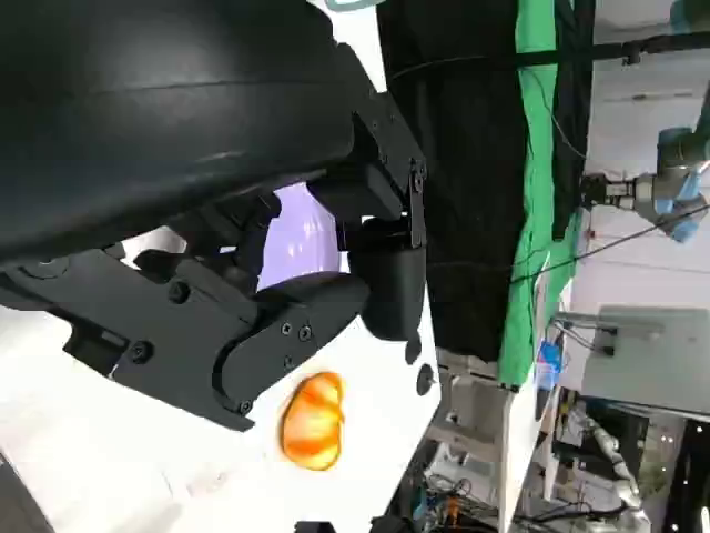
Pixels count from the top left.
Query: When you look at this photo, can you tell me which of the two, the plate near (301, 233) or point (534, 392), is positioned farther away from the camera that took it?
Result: The farther one is point (534, 392).
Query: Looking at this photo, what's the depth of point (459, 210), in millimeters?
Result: Point (459, 210) sits about 960 mm away.
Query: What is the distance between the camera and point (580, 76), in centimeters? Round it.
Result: Approximately 118 cm.
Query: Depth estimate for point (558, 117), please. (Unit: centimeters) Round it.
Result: That's 103 cm.
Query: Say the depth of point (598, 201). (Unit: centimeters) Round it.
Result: Close to 126 cm.
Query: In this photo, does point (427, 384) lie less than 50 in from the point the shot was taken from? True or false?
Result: true
